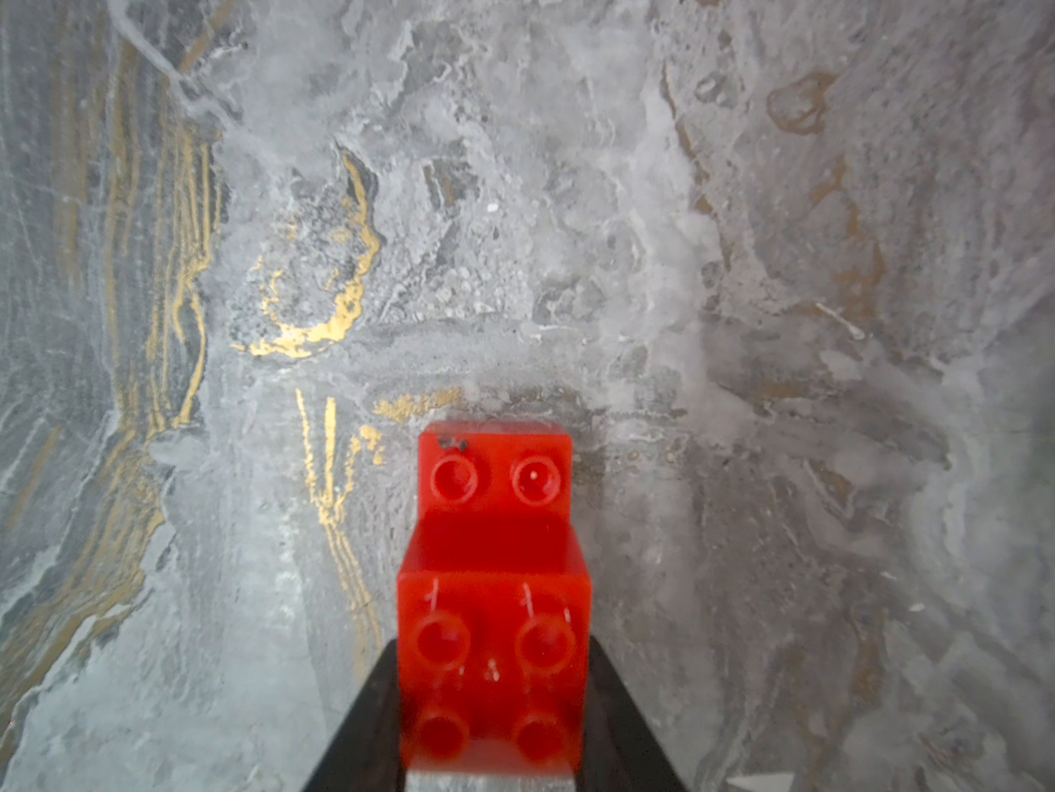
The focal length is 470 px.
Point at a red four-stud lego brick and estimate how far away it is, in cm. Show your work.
Position in the image: (495, 580)
Opposite edges: (398, 595), (590, 601)
Apparent size = sqrt((590 - 398)**2 + (601 - 595)**2) = 192 px
Physical size ~ 3.2 cm
Depth = focal length * physical size / apparent size = 470 * 3.2 / 192 = 7.8 cm
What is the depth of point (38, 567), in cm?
12.3
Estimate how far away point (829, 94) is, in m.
0.110
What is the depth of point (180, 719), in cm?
12.8
